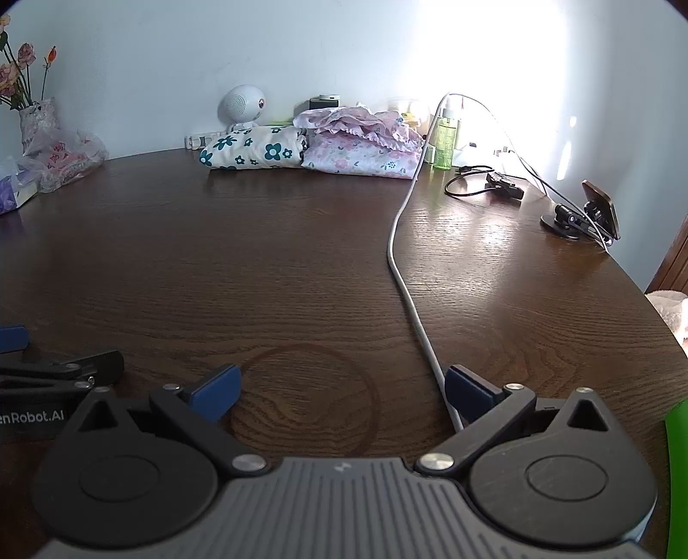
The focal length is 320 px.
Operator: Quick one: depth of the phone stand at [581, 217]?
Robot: 31.4 centimetres
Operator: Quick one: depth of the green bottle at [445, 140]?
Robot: 46.4 centimetres
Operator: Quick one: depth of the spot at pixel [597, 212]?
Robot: 30.5 centimetres
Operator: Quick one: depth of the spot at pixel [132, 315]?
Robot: 19.0 centimetres
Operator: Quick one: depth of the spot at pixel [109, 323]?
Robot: 18.2 centimetres
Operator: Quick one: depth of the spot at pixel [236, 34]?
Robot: 46.5 centimetres
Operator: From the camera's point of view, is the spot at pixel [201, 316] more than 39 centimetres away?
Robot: no
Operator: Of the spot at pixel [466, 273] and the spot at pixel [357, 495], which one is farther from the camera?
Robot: the spot at pixel [466, 273]
